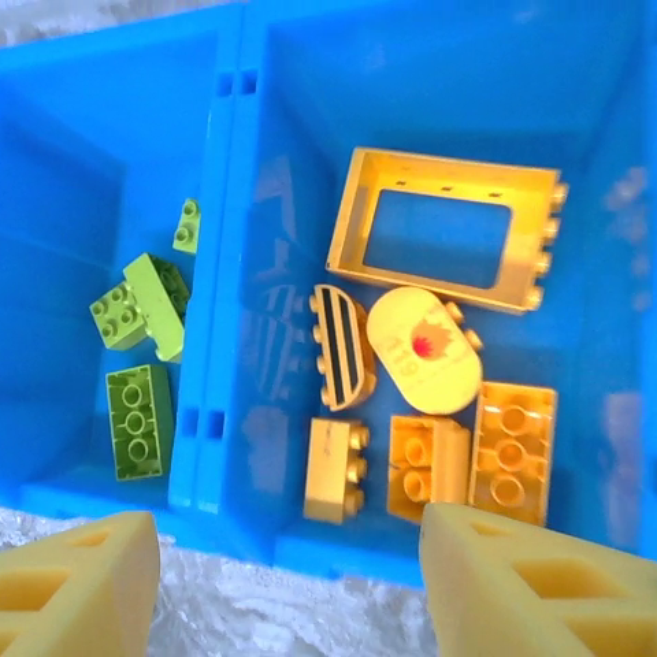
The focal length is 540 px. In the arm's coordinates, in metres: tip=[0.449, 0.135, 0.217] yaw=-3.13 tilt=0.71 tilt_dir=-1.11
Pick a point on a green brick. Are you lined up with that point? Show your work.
Green brick: pixel (138, 393)
Spot straight below the gripper: (415, 466)
Gap right in the picture ≈ -0.160 m
Gap up in the picture ≈ 0.041 m
Picture right, in the arm's axes = (cos(yaw), sin(yaw)) = (cos(-3.13), sin(-3.13)) = (-1.000, -0.012)
Picture up, in the arm's axes = (-sin(yaw), cos(yaw)) = (0.012, -1.000)
Move = gap right * picture right + gap up * picture up = -0.160 * (-1.000, -0.012) + 0.041 * (0.012, -1.000) = (0.160, -0.039) m
Target = tip + move = (0.449, 0.135) + (0.160, -0.039) = (0.609, 0.096) m
Distance to move = sqrt(0.160^2 + (-0.039)^2) = 0.165 m
Lined up (within 0.02 m)? 0.165 >= 0.02, so no
